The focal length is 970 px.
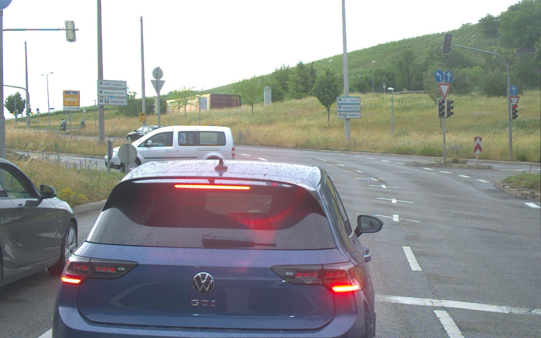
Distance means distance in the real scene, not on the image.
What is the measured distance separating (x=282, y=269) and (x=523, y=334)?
14.3ft

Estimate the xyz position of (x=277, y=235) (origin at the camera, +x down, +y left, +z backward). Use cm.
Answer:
(34, -4, -481)

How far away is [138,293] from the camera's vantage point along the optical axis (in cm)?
473

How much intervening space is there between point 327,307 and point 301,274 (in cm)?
21

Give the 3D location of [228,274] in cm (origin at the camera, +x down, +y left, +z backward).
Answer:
(53, 19, -469)

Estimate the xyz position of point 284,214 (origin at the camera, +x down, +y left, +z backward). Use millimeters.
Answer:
(248, -81, -4959)

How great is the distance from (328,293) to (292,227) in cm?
37

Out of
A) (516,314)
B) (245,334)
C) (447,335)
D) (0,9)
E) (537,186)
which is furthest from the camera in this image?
(537,186)

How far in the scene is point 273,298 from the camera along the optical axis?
15.2 feet

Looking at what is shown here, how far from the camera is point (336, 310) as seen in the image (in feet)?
15.6

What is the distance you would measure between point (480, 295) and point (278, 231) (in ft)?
20.8

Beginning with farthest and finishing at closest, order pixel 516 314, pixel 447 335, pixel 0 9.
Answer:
1. pixel 0 9
2. pixel 516 314
3. pixel 447 335

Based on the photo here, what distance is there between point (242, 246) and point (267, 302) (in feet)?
1.08

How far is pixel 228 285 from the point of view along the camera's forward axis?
469 centimetres

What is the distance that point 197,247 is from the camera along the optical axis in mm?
4784

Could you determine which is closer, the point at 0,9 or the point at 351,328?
the point at 351,328

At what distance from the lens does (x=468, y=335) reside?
324 inches

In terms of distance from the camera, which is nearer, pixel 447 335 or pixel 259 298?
pixel 259 298

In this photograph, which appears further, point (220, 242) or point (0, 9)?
point (0, 9)

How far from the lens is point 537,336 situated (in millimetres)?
8310

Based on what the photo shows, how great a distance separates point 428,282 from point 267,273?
23.6ft

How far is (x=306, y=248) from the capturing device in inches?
188

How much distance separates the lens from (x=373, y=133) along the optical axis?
7770cm
